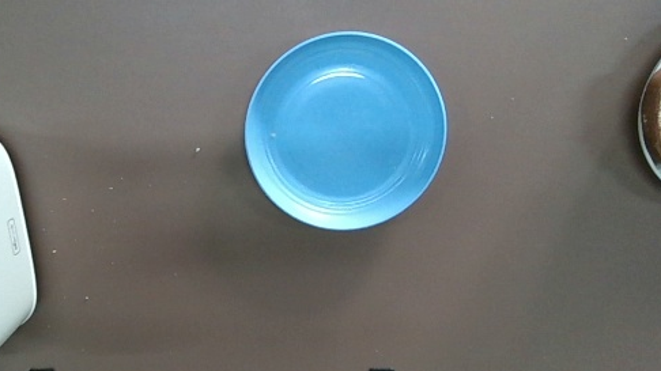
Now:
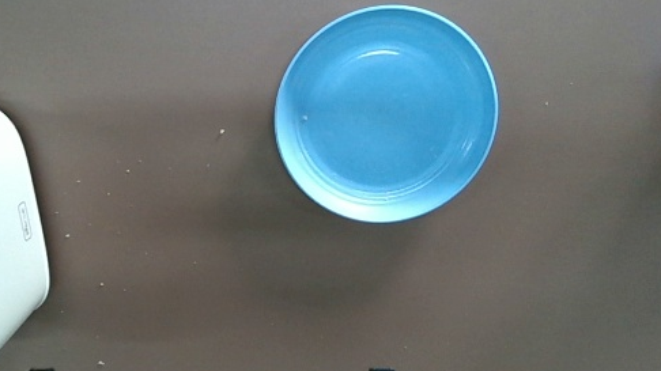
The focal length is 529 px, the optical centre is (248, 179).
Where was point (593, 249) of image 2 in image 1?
[544, 251]
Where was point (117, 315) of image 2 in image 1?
[102, 328]
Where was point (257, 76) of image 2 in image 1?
[229, 98]
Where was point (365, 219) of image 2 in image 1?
[332, 227]
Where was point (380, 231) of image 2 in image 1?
[346, 238]
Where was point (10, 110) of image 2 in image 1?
[0, 134]
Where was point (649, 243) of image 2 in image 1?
[593, 244]
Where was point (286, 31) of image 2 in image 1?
[253, 57]
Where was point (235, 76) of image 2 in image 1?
[209, 98]
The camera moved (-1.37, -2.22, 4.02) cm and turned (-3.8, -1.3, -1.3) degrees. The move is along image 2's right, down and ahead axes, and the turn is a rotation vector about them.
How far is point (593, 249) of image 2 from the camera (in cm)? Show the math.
Same point in image 1: (544, 251)
Lens distortion: small
Corrected for the turn = (544, 251) rotated by (3.8, 1.3, 1.3) degrees = (556, 223)
Shift in x = 556 - 593 = -37 px
Pixels from centre = 556 - 248 = 308 px
Depth = (focal length * move right - pixels from centre * move ahead) / shift = (529 * (-1.37) - 308 * 4.02) / (-37) = (-724.73 - 1238.16) / (-37) = -1962.89 / (-37) = 53.1 cm
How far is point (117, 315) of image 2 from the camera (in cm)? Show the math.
Same point in image 1: (102, 328)
Lens distortion: small
Corrected for the turn = (102, 328) rotated by (3.8, 1.3, 1.3) degrees = (114, 287)
Shift in y = 287 - 315 = -28 px
Pixels from centre = 287 - 179 = 108 px
Depth = (focal length * move down - pixels from centre * move ahead) / shift = (529 * (-2.22) - 108 * 4.02) / (-28) = (-1174.38 - 434.16) / (-28) = -1608.54 / (-28) = 57.4 cm
